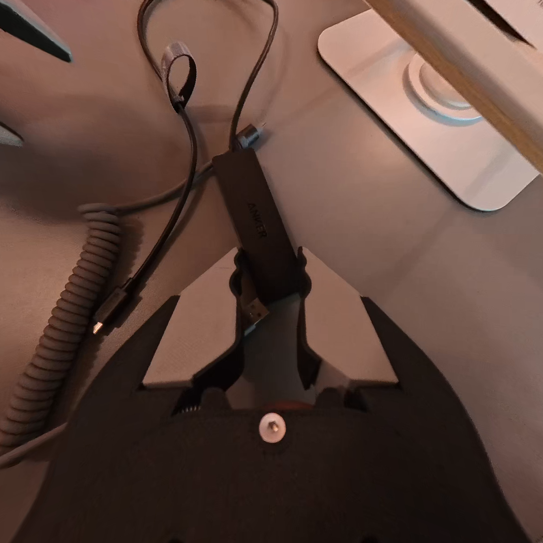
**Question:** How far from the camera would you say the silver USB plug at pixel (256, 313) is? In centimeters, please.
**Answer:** 14.2 centimeters

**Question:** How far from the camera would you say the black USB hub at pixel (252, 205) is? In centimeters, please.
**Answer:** 15.3 centimeters

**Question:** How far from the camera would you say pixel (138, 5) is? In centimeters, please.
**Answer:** 20.3 centimeters

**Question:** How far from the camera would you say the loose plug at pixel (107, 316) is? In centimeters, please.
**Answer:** 13.4 centimeters

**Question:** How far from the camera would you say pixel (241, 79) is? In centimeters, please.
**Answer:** 19.6 centimeters

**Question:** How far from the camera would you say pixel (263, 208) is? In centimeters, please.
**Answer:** 15.3 centimeters

